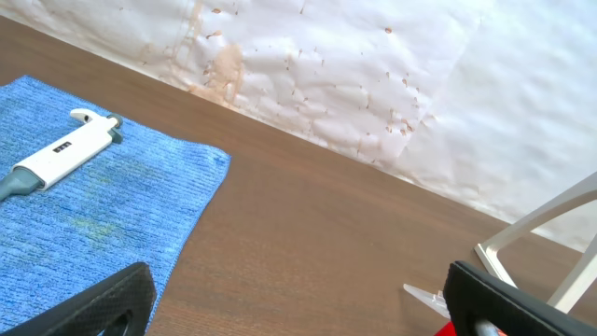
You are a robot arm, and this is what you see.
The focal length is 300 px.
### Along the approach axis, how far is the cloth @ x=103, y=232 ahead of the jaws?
13.5 cm along the approach axis.

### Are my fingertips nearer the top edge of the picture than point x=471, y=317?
Yes.

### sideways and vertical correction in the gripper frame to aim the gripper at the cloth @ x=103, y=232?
You'd move 18.0 cm left and 9.8 cm down.

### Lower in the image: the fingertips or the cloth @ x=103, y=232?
In the image, the fingertips appear lower than the cloth @ x=103, y=232.

